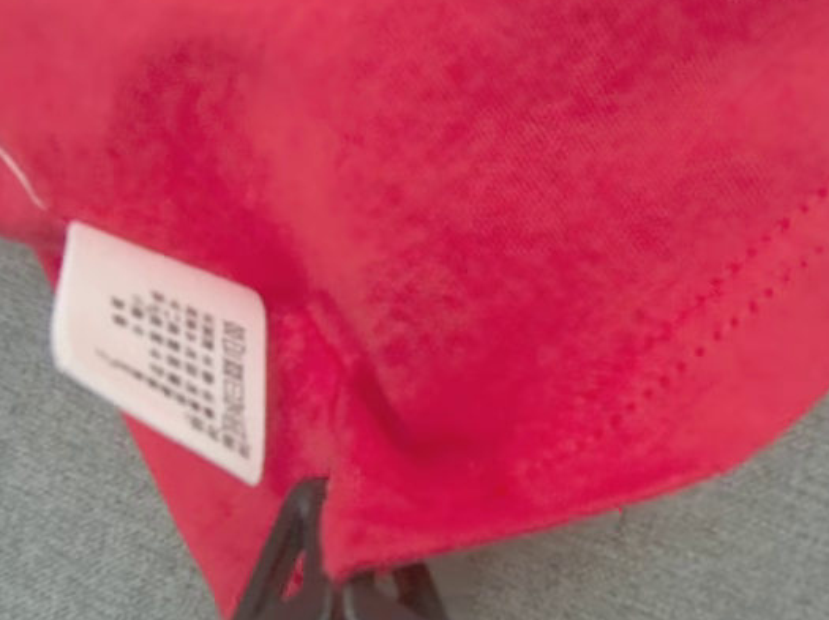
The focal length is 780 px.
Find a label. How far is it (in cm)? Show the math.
Location: (161, 349)
Opposite edges: (53, 309), (266, 393)
Size in the image = √((266 - 53)² + (393 - 309)²) = 229 px
Physical size ≈ 2.6 cm
Distance = focal length × physical size / size in the image = 780 × 2.6 / 229 = 8.9 cm
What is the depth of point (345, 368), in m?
0.10
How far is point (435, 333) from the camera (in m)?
0.09
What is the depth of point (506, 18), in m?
0.08
